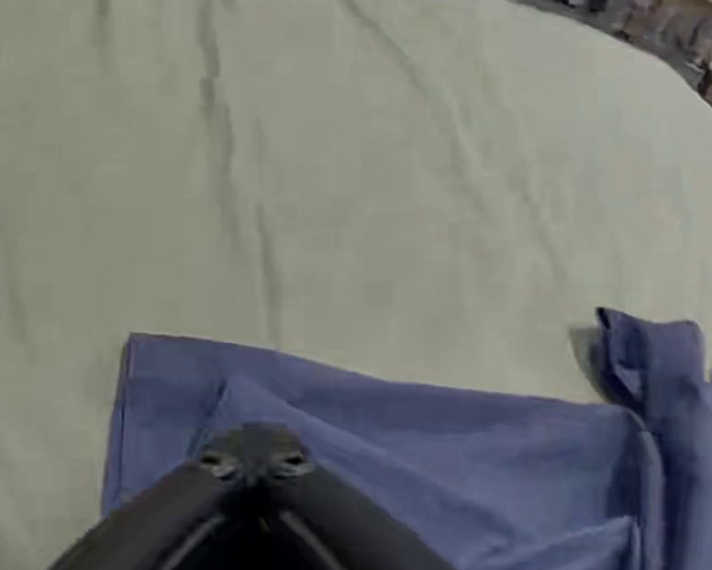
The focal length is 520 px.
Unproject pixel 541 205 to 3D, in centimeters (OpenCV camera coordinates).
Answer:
(15.8, -6.2, 42.5)

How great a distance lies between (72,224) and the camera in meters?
0.252

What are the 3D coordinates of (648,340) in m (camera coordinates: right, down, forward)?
(0.198, 0.043, 0.325)

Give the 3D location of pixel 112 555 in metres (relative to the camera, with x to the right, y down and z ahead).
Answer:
(-0.036, 0.045, 0.072)

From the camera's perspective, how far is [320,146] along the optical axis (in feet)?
1.216

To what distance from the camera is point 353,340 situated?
0.913 ft

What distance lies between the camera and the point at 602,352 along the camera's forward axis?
0.344 metres

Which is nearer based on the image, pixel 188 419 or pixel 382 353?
pixel 188 419

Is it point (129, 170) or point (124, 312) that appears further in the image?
point (129, 170)

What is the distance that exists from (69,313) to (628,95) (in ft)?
2.611

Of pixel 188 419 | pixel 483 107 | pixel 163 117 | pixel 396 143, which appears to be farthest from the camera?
pixel 483 107

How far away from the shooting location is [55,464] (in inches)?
7.20

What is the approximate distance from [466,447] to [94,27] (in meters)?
0.434

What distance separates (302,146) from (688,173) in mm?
538

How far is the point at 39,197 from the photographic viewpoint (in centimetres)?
25.2

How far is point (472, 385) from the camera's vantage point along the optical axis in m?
0.289

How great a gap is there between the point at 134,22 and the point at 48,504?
16.13 inches

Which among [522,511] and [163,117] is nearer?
[522,511]

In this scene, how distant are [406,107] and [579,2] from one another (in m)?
4.224

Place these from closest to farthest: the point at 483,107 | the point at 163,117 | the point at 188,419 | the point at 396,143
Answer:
the point at 188,419, the point at 163,117, the point at 396,143, the point at 483,107

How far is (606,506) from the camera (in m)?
0.268

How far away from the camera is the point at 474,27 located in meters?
0.662

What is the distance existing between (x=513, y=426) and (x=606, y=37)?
981mm
